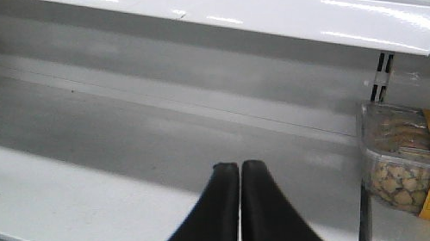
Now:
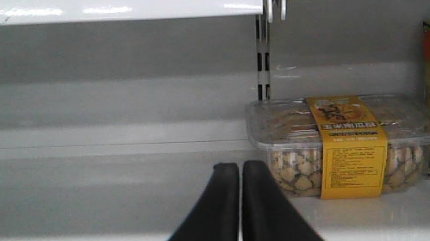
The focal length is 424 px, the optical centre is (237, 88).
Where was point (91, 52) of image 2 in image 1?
hidden
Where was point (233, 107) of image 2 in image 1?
[342, 101]
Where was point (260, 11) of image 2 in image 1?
[426, 53]
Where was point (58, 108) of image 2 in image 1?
[179, 67]
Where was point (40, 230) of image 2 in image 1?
[152, 176]
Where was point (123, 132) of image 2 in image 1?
[232, 101]
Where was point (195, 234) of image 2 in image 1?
on the gripper
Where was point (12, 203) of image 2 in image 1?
[130, 145]
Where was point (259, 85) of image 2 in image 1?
[375, 85]
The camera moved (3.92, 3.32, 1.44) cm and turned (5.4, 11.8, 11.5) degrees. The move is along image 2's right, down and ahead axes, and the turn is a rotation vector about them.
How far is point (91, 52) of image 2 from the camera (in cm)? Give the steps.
In image 1: hidden, so can't triangulate
Depth by eye ≈ 63.5 cm
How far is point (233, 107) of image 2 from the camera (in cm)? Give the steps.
In image 1: (342, 101)
Lens distortion: small
Without the rotation = (342, 101) rotated by (-5.4, -11.8, -11.5) degrees = (258, 128)
Parallax in x = 258 - 233 = 25 px
Pixels from centre = 258 - 237 = 21 px
Depth = (focal length * move right - pixels from centre * move ahead) / parallax = (424 * 3.92 - 21 * 1.44) / 25 = (1662.08 - 30.24) / 25 = 1631.84 / 25 = 65.3 cm
